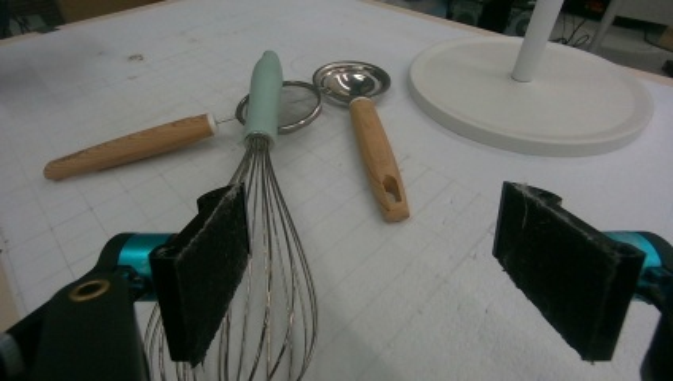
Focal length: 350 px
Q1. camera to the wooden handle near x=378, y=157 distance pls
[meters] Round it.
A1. 0.23 m

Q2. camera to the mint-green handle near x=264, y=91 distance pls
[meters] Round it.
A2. 0.24 m

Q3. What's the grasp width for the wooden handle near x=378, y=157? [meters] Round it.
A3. 0.02 m

